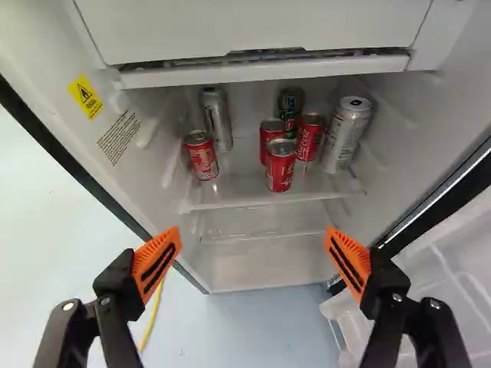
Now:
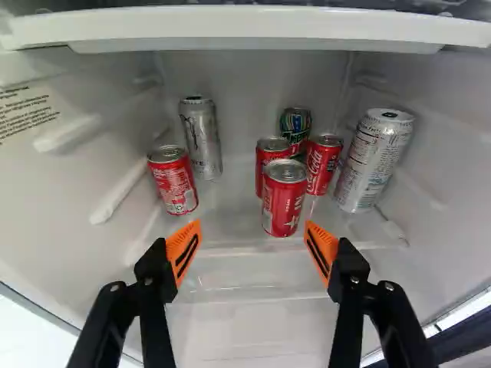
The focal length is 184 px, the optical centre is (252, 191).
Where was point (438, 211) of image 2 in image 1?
[382, 171]
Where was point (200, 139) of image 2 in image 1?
[216, 122]
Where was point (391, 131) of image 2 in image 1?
[354, 117]
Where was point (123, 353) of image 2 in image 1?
[182, 268]
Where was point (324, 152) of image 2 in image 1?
[311, 130]
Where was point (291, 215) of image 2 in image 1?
[285, 177]
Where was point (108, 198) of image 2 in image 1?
[167, 171]
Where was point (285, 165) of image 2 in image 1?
[280, 144]
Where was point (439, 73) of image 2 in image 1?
[390, 73]
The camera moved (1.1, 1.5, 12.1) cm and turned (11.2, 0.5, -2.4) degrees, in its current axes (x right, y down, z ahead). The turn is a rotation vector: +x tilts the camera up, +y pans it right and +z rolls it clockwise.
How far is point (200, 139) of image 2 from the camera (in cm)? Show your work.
Match in image 1: (216, 122)
Lens distortion: small
Corrected for the turn = (216, 122) rotated by (-11.2, -0.5, 2.4) degrees = (218, 159)
Shift in y = 159 - 139 = 20 px
Pixels from centre = 159 - 191 = -32 px
Depth = (focal length * move down - pixels from centre * move ahead) / shift = (184 * 1.5 - (-32) * 12.1) / 20 = (276 - (-387.2)) / 20 = 663.2 / 20 = 33.2 cm
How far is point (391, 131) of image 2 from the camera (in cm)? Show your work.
Match in image 1: (354, 117)
Lens distortion: small
Corrected for the turn = (354, 117) rotated by (-11.2, -0.5, 2.4) degrees = (349, 160)
Shift in x = 349 - 391 = -42 px
Pixels from centre = 349 - 252 = 97 px
Depth = (focal length * move right - pixels from centre * move ahead) / shift = (184 * 1.1 - 97 * 12.1) / (-42) = (202.4 - 1173.7) / (-42) = -971.3 / (-42) = 23.1 cm
